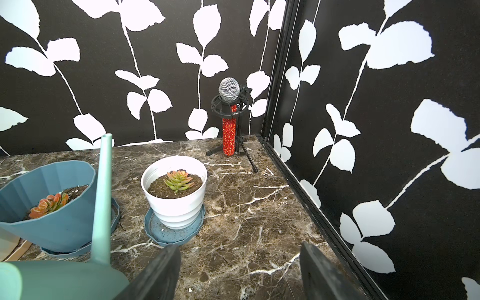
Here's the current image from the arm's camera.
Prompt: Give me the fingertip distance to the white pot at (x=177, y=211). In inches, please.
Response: 10.5 inches

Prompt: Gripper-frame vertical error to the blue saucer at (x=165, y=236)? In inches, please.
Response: 9.1 inches down

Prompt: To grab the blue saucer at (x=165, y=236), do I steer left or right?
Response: left

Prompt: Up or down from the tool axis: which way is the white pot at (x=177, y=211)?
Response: down

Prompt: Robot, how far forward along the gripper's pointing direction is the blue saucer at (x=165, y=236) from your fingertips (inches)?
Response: 7.6 inches

